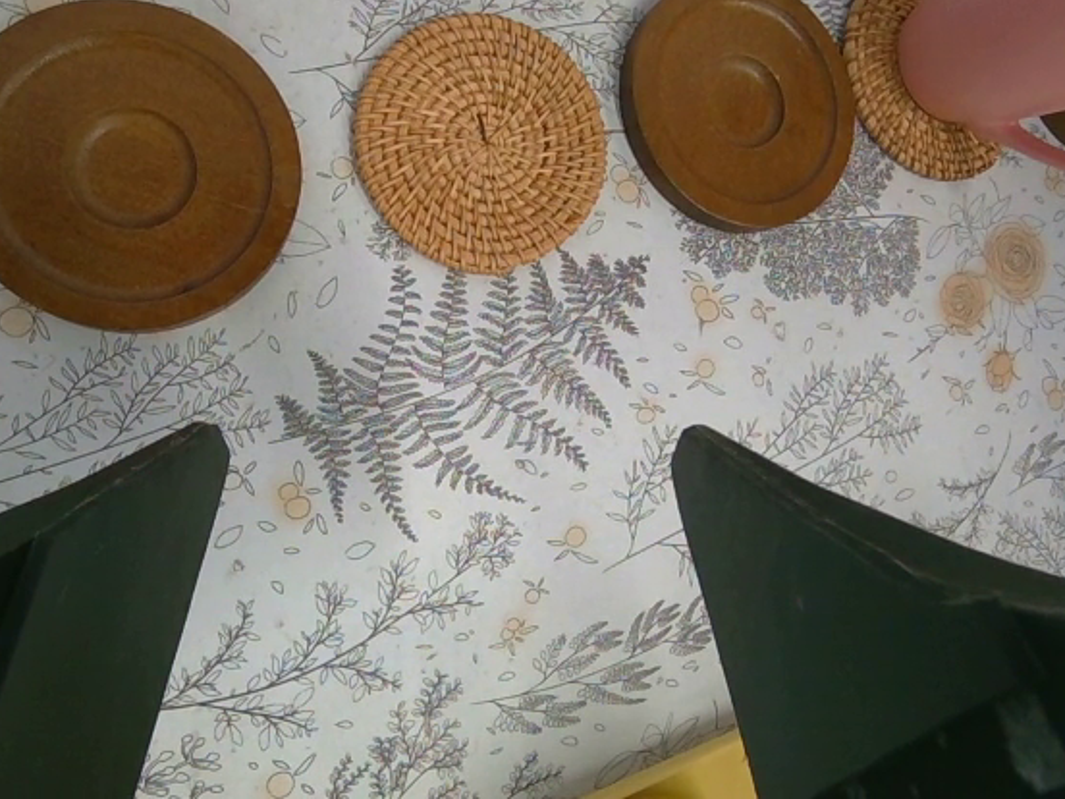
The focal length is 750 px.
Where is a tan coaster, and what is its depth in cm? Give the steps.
Pixel: (481, 143)
Opposite edges: (390, 52), (570, 232)
Size in pixels = sqrt((570 - 390)^2 + (232 - 52)^2) = 255 px
True size ≈ 9.4 cm
Depth = focal length * true size / size in pixels = 750 * 9.4 / 255 = 27.6 cm
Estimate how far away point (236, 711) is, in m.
0.25
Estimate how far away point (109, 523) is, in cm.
10.1
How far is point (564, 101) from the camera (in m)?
0.29
